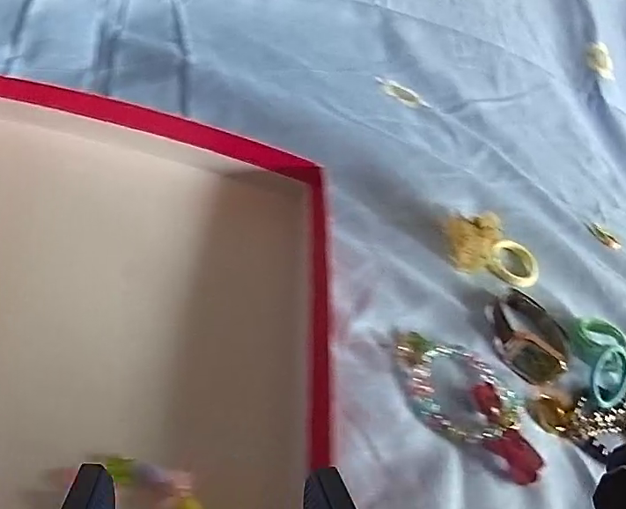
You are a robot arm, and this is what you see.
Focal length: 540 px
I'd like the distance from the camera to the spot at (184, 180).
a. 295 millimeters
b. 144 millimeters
a
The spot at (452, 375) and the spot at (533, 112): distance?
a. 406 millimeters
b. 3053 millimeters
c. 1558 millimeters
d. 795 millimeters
a
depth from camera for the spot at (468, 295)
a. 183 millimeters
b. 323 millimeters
b
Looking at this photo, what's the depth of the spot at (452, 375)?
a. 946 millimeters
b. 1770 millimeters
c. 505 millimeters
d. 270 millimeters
d
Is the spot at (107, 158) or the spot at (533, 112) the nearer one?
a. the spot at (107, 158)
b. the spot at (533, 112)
a
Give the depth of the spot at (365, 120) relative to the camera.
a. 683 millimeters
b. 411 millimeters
b
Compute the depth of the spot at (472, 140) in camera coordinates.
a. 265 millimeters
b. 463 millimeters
b
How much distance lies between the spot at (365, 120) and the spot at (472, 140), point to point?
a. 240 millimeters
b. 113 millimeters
b
